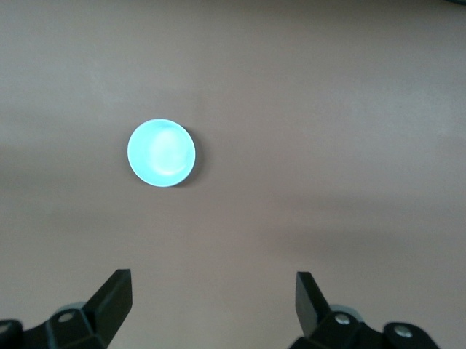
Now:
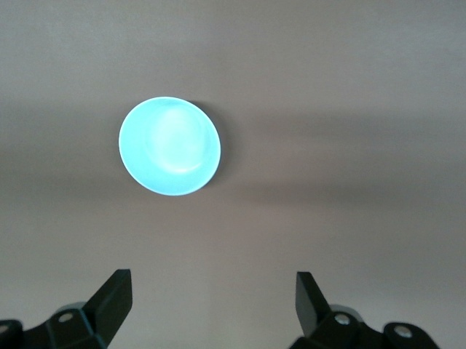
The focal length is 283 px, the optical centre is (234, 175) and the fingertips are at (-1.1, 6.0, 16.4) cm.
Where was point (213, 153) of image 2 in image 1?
[190, 159]
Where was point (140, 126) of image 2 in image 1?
[143, 137]
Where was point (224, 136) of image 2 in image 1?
[199, 149]
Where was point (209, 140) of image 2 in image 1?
[189, 152]
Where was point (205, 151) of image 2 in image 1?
[186, 159]
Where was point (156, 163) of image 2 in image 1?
[150, 165]
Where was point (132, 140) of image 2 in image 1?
[136, 147]
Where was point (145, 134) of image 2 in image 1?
[146, 144]
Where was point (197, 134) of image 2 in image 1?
[181, 148]
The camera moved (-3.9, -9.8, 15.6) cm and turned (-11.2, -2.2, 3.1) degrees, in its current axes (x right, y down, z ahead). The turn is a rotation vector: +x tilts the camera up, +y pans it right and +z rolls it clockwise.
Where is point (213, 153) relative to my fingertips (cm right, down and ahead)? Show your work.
Same point in image 1: (190, 159)
Lens distortion: small
Corrected for the turn = (190, 159) rotated by (11.2, 2.2, -3.1) degrees = (198, 105)
Shift in y = 105 − 153 = -48 px
Pixels from centre = 105 − 175 = -70 px
Depth = (focal length × move down − pixels from centre × move ahead) / shift = (283 × (-9.8) − (-70) × 15.6) / (-48) = (-2773.4 − (-1092)) / (-48) = -1681.4 / (-48) = 35.0 cm
Right of the camera = (x − centre x) × depth / focal length = (213 − 234) × 35.0 / 283 = -2.6 cm
Down from the camera = (y − centre y) × depth / focal length = (153 − 175) × 35.0 / 283 = -2.7 cm
Offset = (right, down, depth) − fingertips = (-2.6, -2.7, 35.0) − (-1.1, 6.0, 16.4) = (-1.5, -8.7, 18.6) cm
Would closing now pinch that exact spot? no
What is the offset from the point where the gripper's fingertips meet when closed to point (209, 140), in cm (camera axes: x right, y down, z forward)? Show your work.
Same point in image 1: (189, 152)
Lens distortion: small
Corrected for the turn = (189, 152) rotated by (11.2, 2.2, -3.1) degrees = (196, 97)
Shift in y = 97 − 140 = -43 px
Pixels from centre = 97 − 175 = -78 px
Depth = (focal length × move down − pixels from centre × move ahead) / shift = (283 × (-9.8) − (-78) × 15.6) / (-43) = (-2773.4 − (-1216.8)) / (-43) = -1556.6 / (-43) = 36.2 cm
Right of the camera = (x − centre x) × depth / focal length = (209 − 234) × 36.2 / 283 = -3.2 cm
Down from the camera = (y − centre y) × depth / focal length = (140 − 175) × 36.2 / 283 = -4.5 cm
Offset = (right, down, depth) − fingertips = (-3.2, -4.5, 36.2) − (-1.1, 6.0, 16.4) = (-2.1, -10.5, 19.8) cm
Would closing now pinch that exact spot? no
